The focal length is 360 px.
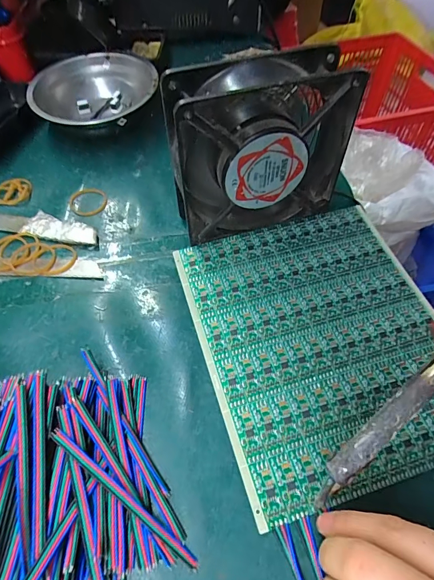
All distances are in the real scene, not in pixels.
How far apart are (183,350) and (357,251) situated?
158 millimetres

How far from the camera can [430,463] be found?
0.203 m

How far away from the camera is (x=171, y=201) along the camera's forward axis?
0.323 m

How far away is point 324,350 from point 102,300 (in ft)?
0.526

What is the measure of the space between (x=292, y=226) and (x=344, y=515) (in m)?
0.203

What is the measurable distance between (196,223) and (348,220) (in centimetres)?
12.9

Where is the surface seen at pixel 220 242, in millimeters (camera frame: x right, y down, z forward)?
(3, -38, 291)

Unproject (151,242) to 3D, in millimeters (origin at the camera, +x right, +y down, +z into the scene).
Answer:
(-54, -39, 299)

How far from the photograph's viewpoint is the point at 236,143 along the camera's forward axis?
22.7cm

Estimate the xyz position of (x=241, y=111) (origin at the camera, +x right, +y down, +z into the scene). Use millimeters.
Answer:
(17, -121, 249)

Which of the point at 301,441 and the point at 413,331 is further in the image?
the point at 413,331

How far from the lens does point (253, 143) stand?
0.230m

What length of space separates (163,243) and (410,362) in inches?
7.88

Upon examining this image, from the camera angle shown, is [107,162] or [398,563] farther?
[107,162]

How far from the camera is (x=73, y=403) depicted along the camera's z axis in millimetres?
203

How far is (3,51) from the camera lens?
40.2 cm

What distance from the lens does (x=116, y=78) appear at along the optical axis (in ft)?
1.291

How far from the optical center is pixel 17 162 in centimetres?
35.5

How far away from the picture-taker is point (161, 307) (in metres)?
0.263

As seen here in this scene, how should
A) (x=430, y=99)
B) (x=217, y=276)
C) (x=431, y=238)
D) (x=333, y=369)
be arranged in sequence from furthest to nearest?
1. (x=430, y=99)
2. (x=431, y=238)
3. (x=217, y=276)
4. (x=333, y=369)

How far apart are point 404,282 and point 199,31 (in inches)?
16.50

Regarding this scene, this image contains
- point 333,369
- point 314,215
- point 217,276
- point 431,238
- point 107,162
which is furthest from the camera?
point 431,238
